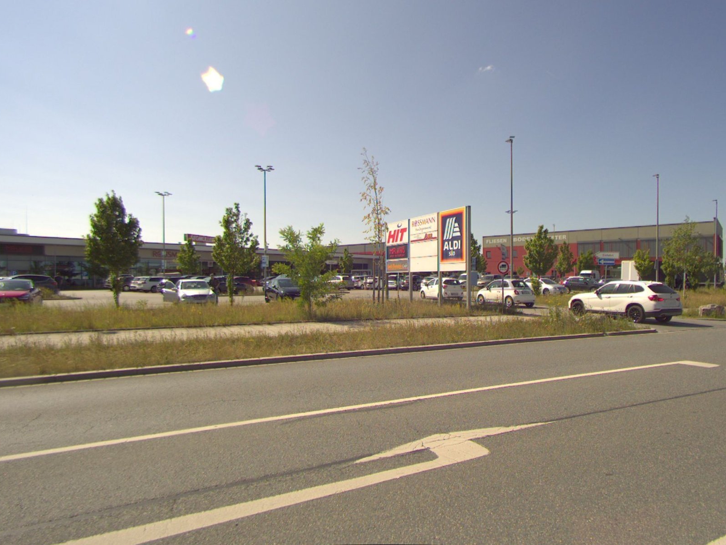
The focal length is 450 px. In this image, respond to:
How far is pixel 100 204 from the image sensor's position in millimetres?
19107

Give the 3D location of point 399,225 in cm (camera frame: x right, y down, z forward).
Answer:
(208, -255, 2489)

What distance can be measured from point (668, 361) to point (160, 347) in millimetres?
9474

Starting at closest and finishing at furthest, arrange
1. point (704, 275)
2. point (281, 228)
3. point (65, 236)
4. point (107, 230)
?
point (281, 228)
point (107, 230)
point (704, 275)
point (65, 236)

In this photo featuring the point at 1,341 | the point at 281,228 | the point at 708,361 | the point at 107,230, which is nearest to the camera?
the point at 708,361

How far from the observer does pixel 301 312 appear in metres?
15.5

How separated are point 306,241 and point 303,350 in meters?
7.87

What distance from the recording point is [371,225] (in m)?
18.7

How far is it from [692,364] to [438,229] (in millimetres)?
14660

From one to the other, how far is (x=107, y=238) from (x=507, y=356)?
17166 mm

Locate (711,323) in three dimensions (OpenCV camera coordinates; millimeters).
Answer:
(12573, 1747, 15402)

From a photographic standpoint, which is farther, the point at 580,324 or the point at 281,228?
the point at 281,228

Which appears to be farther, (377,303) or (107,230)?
(107,230)

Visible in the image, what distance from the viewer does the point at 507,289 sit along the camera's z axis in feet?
76.4

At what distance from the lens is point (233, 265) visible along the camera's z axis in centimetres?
2184

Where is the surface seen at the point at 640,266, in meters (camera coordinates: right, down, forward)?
(23.50, -0.52, 36.50)

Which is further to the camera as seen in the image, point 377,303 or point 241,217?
point 241,217

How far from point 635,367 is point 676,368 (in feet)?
2.09

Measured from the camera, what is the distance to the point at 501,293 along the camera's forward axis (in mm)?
23714

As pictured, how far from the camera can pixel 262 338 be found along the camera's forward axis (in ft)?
34.8

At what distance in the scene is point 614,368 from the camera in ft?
23.4

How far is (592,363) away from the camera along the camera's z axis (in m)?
7.74

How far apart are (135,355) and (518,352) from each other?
7.30 metres
